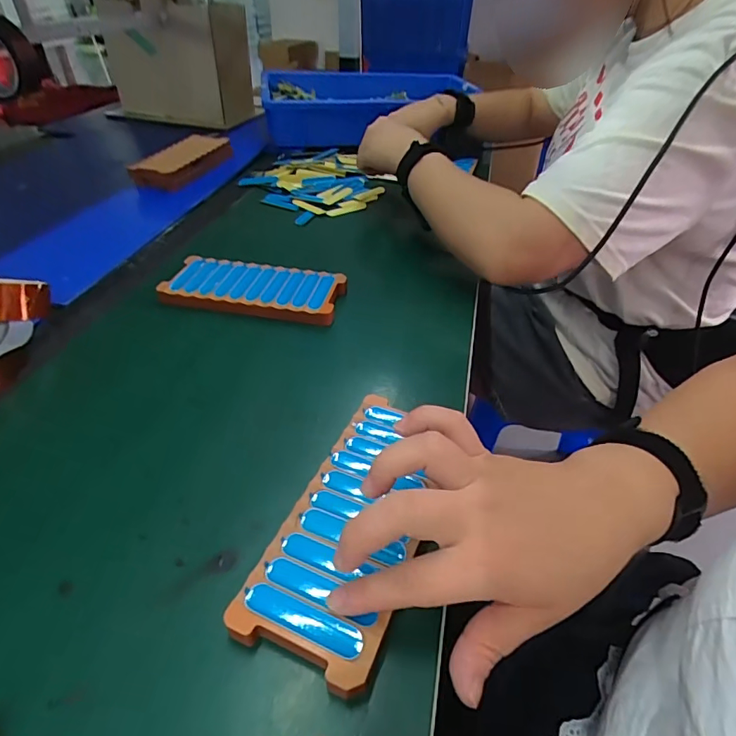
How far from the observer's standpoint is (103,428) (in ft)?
1.093

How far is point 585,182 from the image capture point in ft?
1.359

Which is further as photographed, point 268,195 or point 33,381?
point 268,195

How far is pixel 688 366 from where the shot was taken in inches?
25.22

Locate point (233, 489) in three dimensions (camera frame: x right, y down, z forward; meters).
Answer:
(-0.087, 0.078, 0.300)

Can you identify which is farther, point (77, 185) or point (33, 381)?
point (77, 185)

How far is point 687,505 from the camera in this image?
24.9 cm

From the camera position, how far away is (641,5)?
50.5cm

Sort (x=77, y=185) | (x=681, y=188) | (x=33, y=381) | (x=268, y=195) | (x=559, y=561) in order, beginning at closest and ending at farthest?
(x=559, y=561) < (x=33, y=381) < (x=681, y=188) < (x=268, y=195) < (x=77, y=185)

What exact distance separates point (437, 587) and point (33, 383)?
0.344 metres

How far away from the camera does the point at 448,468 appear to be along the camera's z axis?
0.224 metres

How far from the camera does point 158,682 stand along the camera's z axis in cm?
21.6

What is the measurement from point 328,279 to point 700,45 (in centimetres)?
38.7

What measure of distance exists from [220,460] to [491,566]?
192 mm

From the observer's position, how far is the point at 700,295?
558 millimetres

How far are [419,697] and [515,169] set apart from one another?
88.4 centimetres

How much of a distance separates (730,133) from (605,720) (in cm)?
46.4

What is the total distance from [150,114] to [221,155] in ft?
1.280

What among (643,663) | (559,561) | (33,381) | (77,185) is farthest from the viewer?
(77,185)

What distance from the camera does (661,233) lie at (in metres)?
0.452

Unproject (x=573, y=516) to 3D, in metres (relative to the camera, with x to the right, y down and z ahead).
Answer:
(0.098, 0.071, 0.221)

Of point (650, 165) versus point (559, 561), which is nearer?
point (559, 561)

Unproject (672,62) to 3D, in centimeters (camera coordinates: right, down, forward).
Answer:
(27.0, -27.1, 41.2)
